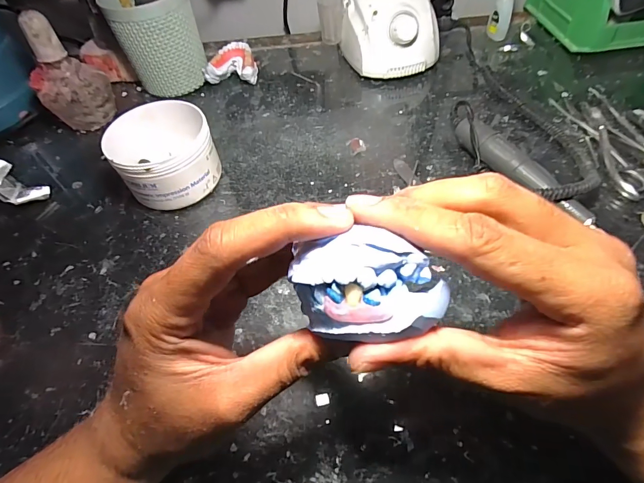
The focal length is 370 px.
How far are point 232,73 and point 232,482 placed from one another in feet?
1.504

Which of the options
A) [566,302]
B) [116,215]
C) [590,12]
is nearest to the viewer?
[566,302]

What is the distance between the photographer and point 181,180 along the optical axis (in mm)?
336

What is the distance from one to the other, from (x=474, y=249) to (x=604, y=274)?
0.137 feet

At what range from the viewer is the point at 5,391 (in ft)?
0.866

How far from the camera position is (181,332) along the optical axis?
14.6cm

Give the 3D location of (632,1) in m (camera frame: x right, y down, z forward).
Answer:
(0.329, -0.254, 0.395)

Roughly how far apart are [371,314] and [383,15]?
1.347 ft

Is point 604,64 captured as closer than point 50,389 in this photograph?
No

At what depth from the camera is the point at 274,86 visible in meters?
0.476

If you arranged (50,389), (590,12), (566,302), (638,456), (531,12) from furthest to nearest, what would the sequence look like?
(531,12) > (590,12) > (50,389) > (638,456) > (566,302)

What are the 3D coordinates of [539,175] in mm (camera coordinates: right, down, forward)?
(186, -57, 319)

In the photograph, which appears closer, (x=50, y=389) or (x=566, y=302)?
(x=566, y=302)

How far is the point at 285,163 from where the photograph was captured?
1.277ft

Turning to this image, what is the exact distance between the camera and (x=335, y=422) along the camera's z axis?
23.7 centimetres

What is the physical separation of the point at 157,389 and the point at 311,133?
32.6cm

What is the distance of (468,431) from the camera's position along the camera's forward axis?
0.230 metres

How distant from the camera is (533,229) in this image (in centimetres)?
13.6

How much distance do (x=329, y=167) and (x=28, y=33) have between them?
322 mm

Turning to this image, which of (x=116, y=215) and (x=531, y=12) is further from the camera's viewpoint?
(x=531, y=12)

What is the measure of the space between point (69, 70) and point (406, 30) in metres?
0.373

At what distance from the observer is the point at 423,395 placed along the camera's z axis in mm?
243

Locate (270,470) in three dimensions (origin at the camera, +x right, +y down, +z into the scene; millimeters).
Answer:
(-31, 137, 223)
